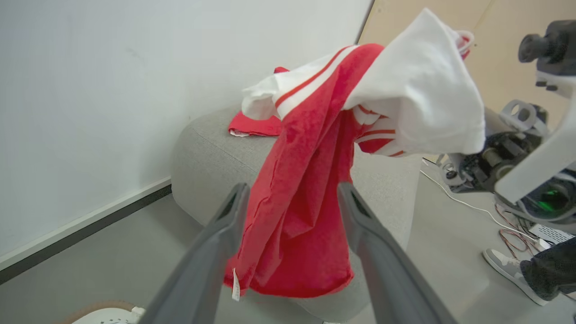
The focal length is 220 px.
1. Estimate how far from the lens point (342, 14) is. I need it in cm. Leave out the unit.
110.1
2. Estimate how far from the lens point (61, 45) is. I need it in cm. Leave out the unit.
34.2
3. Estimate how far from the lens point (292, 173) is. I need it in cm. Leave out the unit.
15.8
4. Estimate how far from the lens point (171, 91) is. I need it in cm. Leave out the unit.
55.9
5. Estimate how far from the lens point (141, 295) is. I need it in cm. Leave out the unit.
50.8
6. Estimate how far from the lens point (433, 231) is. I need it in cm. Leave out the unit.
101.3
